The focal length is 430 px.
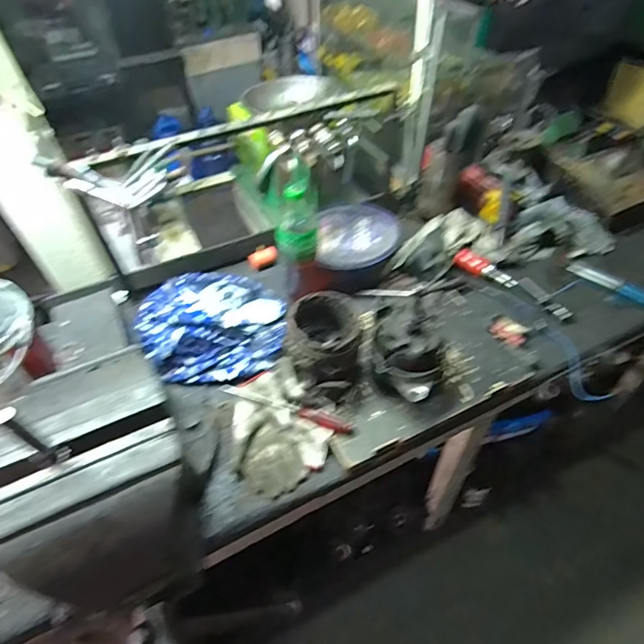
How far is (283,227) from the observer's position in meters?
0.806

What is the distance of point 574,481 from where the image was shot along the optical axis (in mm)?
1541

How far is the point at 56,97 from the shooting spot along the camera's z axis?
2.304 metres

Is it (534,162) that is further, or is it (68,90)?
(68,90)

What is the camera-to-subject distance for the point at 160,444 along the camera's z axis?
0.442 m

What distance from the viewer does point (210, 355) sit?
32.64 inches

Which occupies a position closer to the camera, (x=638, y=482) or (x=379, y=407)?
(x=379, y=407)

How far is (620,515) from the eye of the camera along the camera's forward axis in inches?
57.71

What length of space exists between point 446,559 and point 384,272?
1031 millimetres

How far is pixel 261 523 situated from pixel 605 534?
141.3 cm

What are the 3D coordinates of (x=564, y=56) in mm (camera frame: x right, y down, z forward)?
(792, -866, 1430)

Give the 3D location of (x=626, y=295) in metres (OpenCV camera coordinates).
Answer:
(0.629, -0.053, 0.877)

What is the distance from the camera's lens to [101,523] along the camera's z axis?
1.329 feet

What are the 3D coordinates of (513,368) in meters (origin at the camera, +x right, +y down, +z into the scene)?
(0.354, 0.086, 0.779)

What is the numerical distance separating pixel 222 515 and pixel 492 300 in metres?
0.678

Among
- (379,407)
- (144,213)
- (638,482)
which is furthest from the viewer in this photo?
(638,482)

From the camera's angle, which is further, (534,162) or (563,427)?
(563,427)

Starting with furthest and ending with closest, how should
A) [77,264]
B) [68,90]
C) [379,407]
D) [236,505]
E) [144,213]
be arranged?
[68,90]
[144,213]
[77,264]
[379,407]
[236,505]

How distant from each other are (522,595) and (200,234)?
201.8 cm

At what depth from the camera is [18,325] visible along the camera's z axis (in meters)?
0.675

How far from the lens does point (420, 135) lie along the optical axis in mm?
1129

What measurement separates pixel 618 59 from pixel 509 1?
2.044ft

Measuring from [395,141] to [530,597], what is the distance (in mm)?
1442
